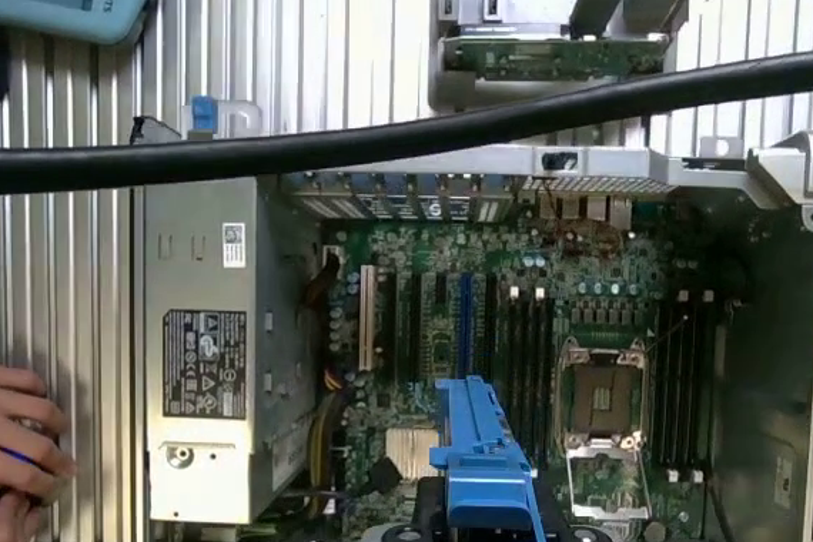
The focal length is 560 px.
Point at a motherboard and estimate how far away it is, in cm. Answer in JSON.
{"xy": [575, 301], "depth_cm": 46.9}
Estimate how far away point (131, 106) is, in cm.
48.5
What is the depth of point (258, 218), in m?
0.328
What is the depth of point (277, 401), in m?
0.375
